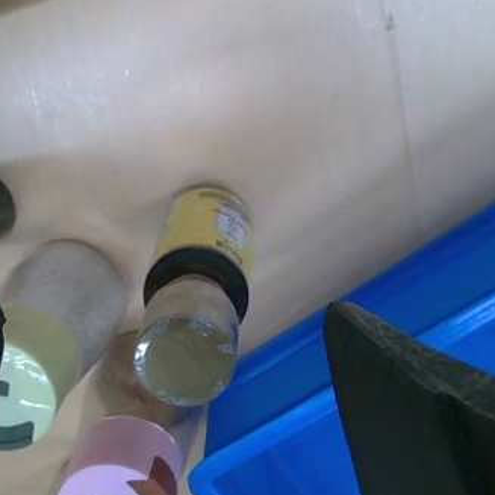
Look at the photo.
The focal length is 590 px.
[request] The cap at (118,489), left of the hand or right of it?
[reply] left
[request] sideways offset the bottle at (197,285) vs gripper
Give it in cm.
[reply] right by 0.9
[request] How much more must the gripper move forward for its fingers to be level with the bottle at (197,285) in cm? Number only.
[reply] 2.1
